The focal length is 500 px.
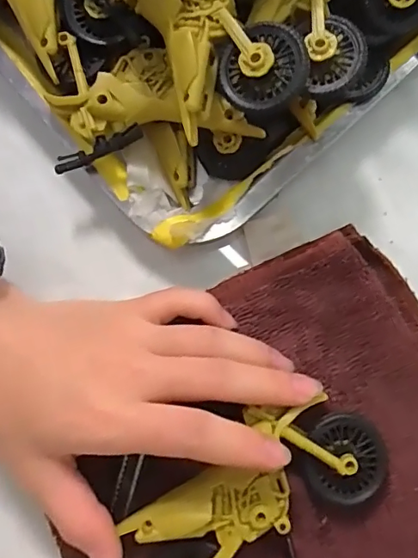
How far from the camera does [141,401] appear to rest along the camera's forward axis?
222 mm

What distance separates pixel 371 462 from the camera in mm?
244

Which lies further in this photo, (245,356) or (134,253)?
(134,253)

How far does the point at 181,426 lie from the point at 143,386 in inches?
0.90

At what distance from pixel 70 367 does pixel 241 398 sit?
7.3 centimetres

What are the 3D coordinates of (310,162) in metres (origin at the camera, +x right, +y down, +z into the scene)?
(0.052, -0.060, 0.245)

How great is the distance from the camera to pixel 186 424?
8.59 inches

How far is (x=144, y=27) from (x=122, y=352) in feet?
0.492

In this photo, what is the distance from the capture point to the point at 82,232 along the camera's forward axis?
0.274m

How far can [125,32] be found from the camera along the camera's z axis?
230 mm

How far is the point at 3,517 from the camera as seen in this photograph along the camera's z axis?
0.887 feet

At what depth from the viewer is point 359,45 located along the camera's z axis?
197mm

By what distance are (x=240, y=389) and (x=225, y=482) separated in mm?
43

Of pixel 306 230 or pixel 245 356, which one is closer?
pixel 245 356

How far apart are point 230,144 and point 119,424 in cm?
13.3

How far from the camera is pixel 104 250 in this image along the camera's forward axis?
274 mm

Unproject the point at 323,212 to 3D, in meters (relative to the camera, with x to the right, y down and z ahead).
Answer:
(0.060, -0.036, 0.255)

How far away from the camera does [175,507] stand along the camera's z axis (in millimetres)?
240

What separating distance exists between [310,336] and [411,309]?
52 mm

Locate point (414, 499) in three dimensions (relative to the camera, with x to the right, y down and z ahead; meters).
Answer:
(0.096, 0.099, 0.247)
